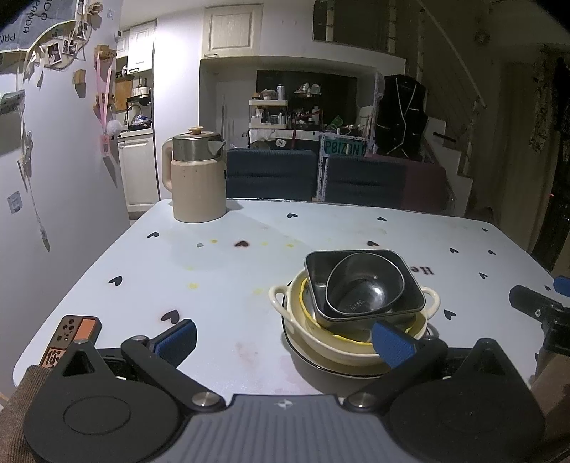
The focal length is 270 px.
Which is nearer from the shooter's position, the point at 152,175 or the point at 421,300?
the point at 421,300

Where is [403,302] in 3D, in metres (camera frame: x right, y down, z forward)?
(0.135, 0.049, 0.279)

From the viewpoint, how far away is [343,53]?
156.3cm

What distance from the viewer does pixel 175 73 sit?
163.9 centimetres

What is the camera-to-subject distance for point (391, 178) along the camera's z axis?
1.06m

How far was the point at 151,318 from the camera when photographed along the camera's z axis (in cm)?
34.6

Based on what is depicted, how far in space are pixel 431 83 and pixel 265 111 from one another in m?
1.48

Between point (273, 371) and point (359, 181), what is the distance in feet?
3.16

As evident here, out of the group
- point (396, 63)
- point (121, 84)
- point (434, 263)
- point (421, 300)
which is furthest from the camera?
point (121, 84)

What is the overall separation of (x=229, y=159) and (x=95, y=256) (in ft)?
2.37

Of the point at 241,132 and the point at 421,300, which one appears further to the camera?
the point at 241,132

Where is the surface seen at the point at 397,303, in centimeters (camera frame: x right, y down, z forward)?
(12.7, 5.0, 27.9)

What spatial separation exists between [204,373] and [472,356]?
28.6cm

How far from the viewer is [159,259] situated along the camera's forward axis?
0.48 m

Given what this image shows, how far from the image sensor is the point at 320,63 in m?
1.73

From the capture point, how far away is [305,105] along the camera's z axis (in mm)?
2005

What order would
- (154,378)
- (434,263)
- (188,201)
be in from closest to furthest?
(154,378) < (434,263) < (188,201)

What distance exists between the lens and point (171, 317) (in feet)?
1.16

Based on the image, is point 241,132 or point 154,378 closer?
point 154,378

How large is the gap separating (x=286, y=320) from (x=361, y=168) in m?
0.93

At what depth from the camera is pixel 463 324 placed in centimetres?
35.7

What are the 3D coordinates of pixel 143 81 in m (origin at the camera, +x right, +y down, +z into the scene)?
(-1.350, -1.699, 1.841)

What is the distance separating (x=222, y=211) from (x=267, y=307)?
358mm
